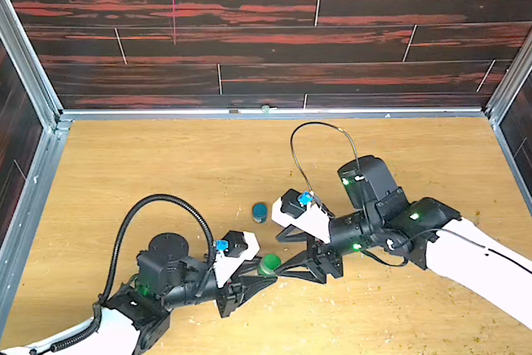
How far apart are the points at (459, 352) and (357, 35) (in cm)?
68.7
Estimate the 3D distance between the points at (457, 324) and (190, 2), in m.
0.837
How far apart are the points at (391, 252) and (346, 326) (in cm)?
34.5
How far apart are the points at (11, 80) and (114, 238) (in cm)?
59.8
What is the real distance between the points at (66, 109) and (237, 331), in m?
0.777
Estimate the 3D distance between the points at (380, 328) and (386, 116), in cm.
58.2
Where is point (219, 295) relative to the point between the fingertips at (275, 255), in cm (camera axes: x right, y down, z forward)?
-8.9, 5.5, -3.5
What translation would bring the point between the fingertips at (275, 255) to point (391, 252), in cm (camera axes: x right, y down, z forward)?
14.1, -3.7, -15.6
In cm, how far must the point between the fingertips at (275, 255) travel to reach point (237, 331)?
22.4
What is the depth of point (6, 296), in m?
0.939
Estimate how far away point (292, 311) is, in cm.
89.8
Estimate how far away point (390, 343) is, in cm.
86.2
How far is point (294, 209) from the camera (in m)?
0.647
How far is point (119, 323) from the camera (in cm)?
60.4
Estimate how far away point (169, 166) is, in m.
1.134
